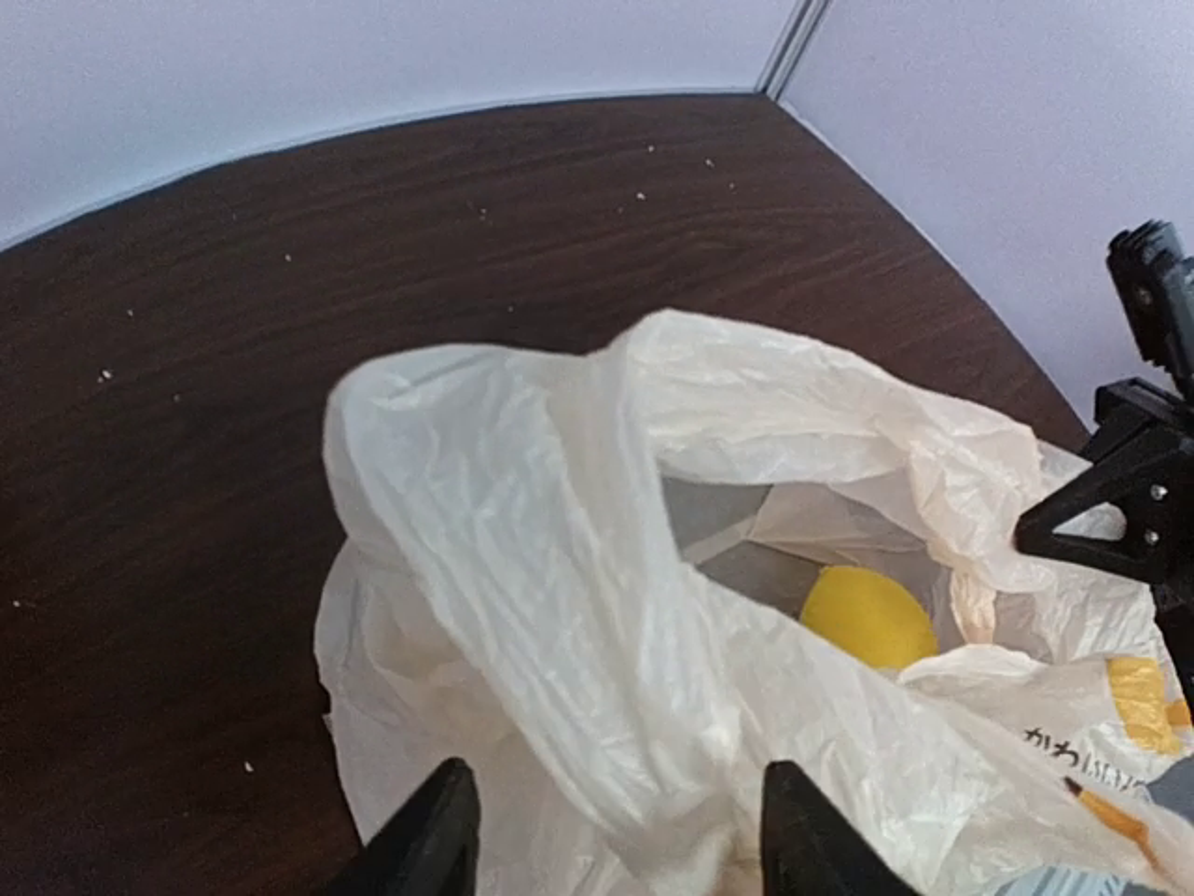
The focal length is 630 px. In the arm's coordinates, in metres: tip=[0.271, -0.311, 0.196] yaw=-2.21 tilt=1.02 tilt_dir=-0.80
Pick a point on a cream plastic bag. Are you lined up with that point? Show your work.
Cream plastic bag: pixel (519, 624)
Spot straight below the gripper: (619, 792)
Error right in the picture ≈ -0.017 m
Error up in the picture ≈ 0.027 m
Picture right, in the arm's axes = (cos(yaw), sin(yaw)) = (cos(-2.21), sin(-2.21)) = (-0.597, -0.803)
Picture up, in the arm's axes = (-sin(yaw), cos(yaw)) = (0.803, -0.597)
Move = error right × picture right + error up × picture up = -0.017 × (-0.597, -0.803) + 0.027 × (0.803, -0.597) = (0.032, -0.002) m
New position = tip + move = (0.271, -0.311) + (0.032, -0.002) = (0.303, -0.313) m
Length of the move = √(0.032² + (-0.002)²) = 0.032 m
Lined up (within 0.02 m)? 0.032 ≥ 0.02, so no
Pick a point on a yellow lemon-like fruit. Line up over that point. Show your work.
Yellow lemon-like fruit: pixel (855, 607)
Spot straight below the gripper: (619, 792)
Error right in the picture ≈ 0.146 m
Error up in the picture ≈ 0.087 m
Picture right, in the arm's axes = (cos(yaw), sin(yaw)) = (cos(-2.21), sin(-2.21)) = (-0.597, -0.803)
Picture up, in the arm's axes = (-sin(yaw), cos(yaw)) = (0.803, -0.597)
Move = error right × picture right + error up × picture up = 0.146 × (-0.597, -0.803) + 0.087 × (0.803, -0.597) = (-0.017, -0.169) m
New position = tip + move = (0.271, -0.311) + (-0.017, -0.169) = (0.254, -0.480) m
Length of the move = √((-0.017)² + (-0.169)²) = 0.170 m
Lined up already (within 0.02 m)? 0.170 ≥ 0.02, so no
